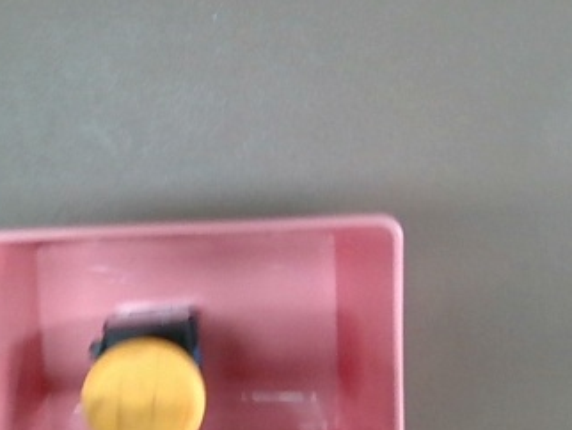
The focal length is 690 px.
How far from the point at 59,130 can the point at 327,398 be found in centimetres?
16.3

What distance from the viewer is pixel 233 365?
0.296m

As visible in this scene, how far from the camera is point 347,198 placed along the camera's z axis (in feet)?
0.982

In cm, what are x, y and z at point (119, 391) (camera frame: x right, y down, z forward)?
(-5.2, 5.5, 20.9)

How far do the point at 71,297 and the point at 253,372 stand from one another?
0.084m

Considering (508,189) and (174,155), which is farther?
(508,189)

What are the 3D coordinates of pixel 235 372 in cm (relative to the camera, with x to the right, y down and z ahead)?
(-2.2, 6.8, 29.6)

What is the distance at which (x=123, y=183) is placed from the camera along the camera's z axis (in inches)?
11.27

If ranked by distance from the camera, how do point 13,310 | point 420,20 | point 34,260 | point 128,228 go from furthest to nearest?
point 420,20 → point 34,260 → point 13,310 → point 128,228

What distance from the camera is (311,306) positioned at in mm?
298

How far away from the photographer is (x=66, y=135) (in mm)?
282

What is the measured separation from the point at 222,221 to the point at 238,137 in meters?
0.036

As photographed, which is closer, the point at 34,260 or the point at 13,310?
the point at 13,310

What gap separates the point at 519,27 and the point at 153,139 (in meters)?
0.163

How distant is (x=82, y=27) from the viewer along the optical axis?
0.921 feet

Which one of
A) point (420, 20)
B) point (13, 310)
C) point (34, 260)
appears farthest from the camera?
point (420, 20)

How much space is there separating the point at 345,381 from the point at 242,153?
4.16 inches

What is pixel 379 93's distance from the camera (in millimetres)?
299

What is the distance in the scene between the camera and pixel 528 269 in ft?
1.026

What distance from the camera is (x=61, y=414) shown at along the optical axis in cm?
28.7

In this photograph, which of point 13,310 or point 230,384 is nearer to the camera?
point 13,310

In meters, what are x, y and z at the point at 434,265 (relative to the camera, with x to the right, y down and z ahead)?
(0.064, 0.022, 0.307)

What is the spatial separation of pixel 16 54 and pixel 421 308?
20.4 cm
